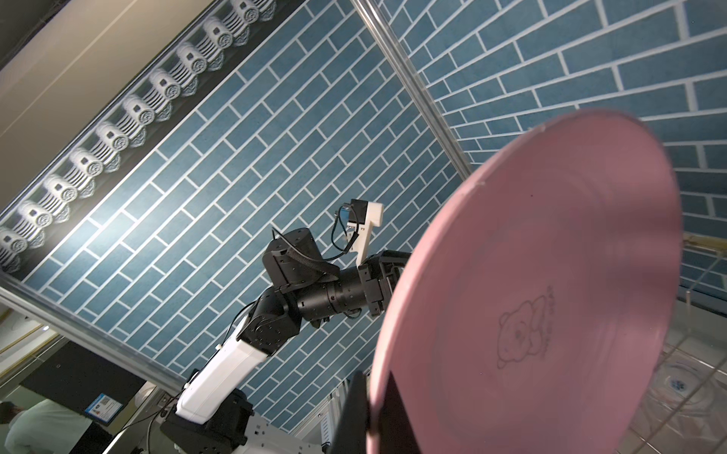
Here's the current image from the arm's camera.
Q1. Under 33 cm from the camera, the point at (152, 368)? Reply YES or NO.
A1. NO

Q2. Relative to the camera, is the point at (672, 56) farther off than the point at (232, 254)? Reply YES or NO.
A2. NO

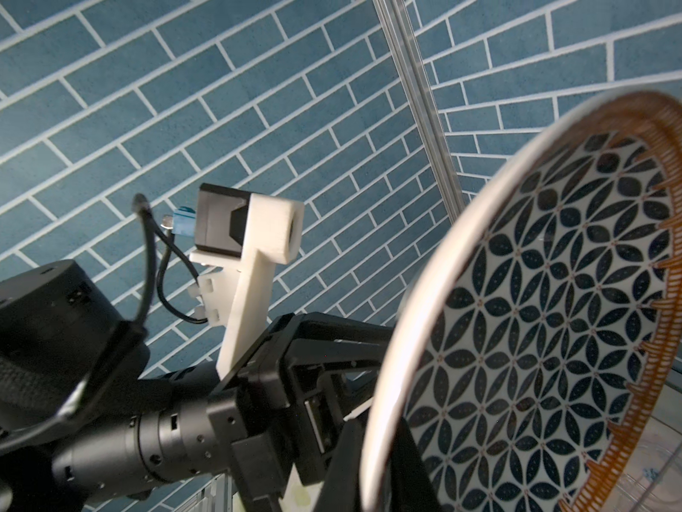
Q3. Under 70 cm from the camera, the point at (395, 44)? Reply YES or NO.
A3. YES

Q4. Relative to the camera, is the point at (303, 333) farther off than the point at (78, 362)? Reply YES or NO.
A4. YES

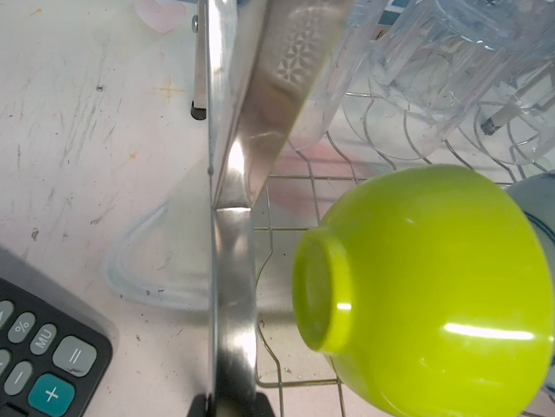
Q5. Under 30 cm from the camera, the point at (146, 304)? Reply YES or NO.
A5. YES

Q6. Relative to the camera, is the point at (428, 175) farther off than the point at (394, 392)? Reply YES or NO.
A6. YES

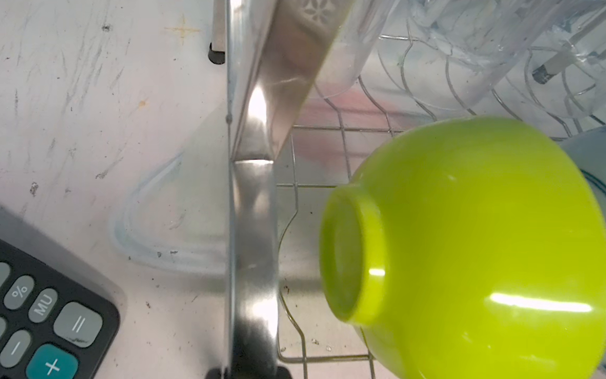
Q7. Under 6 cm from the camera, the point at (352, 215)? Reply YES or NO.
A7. NO

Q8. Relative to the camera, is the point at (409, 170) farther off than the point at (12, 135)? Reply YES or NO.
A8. NO

